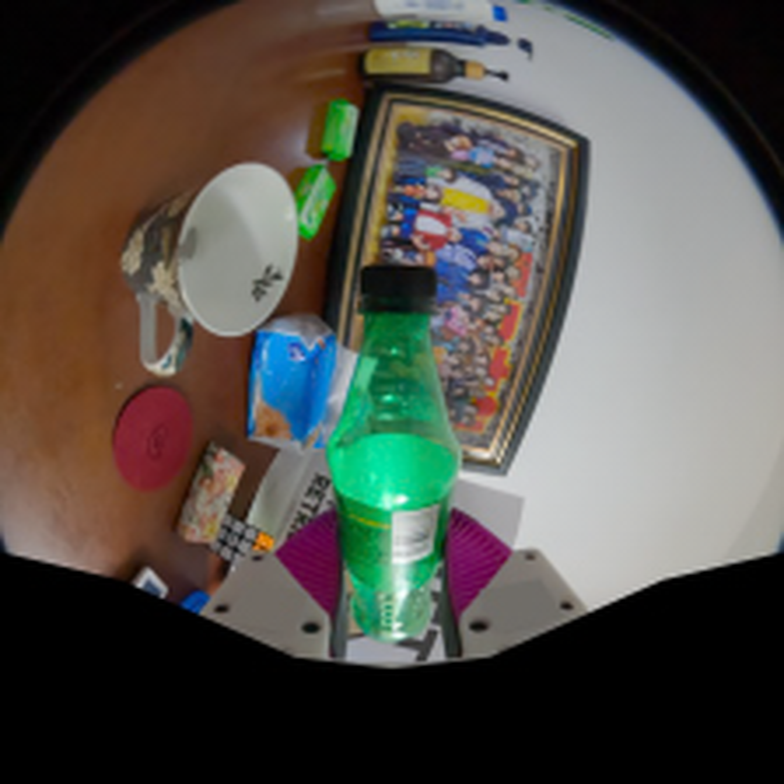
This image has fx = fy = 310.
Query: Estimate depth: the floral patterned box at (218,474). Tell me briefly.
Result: Depth: 10.2 inches.
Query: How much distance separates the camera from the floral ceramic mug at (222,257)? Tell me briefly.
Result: Close to 6.6 inches.
